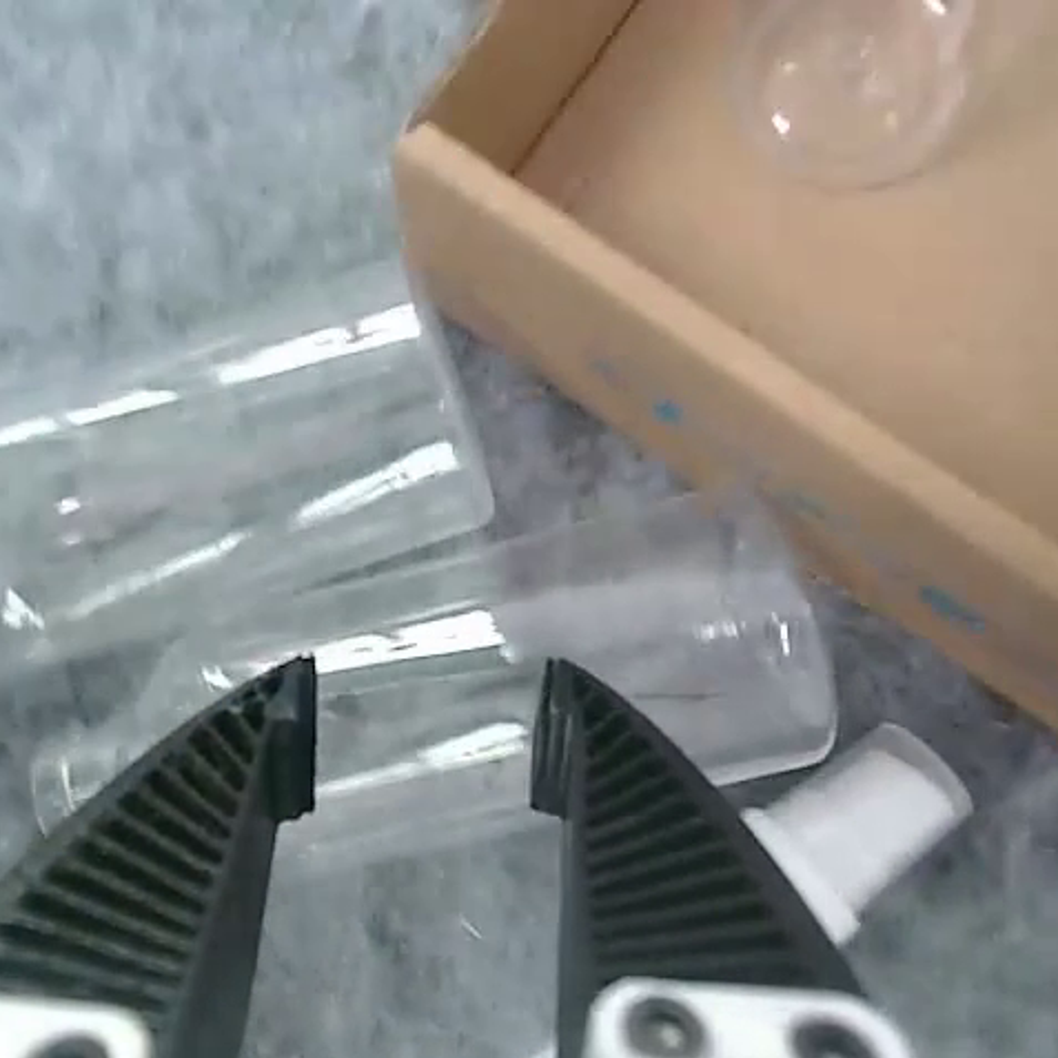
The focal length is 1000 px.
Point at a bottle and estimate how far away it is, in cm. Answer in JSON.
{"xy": [282, 453], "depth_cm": 17.7}
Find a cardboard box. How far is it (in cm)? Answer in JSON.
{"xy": [890, 353], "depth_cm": 17.1}
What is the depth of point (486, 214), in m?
0.123
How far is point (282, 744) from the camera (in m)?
0.117
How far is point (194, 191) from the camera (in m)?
0.186
